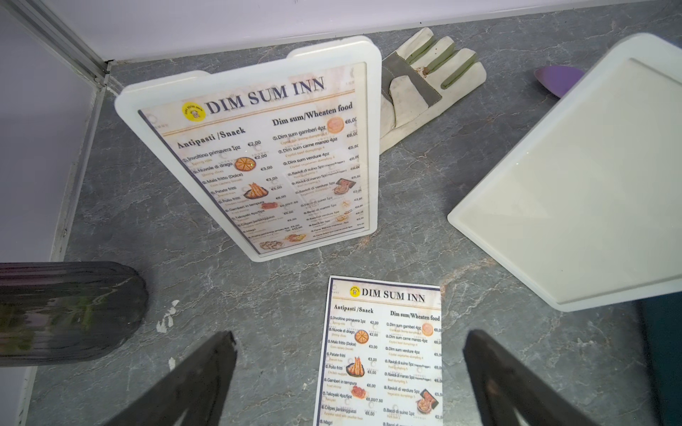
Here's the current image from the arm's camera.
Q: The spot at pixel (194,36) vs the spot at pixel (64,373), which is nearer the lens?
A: the spot at pixel (64,373)
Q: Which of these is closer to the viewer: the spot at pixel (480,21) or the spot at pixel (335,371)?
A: the spot at pixel (335,371)
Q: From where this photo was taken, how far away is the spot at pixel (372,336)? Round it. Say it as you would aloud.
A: twenty-nine centimetres
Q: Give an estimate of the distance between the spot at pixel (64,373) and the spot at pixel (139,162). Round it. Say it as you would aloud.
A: twenty-seven centimetres
